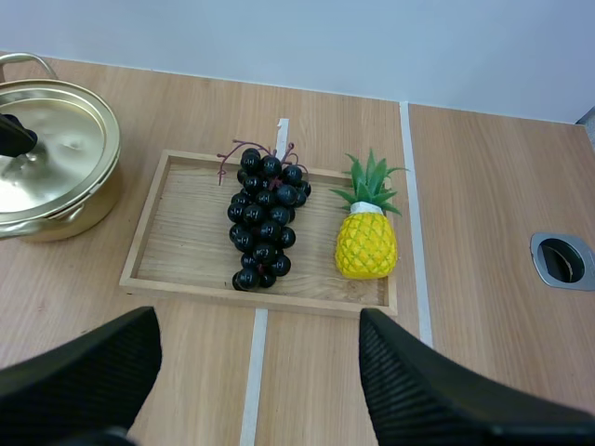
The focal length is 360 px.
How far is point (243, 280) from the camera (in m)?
0.319
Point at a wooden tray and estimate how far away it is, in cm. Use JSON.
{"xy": [182, 255], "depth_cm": 36.2}
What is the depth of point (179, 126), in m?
0.448
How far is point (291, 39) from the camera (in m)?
0.434
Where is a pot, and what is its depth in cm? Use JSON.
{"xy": [60, 178], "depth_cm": 31.8}
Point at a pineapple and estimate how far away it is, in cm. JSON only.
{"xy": [366, 255], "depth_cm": 32.4}
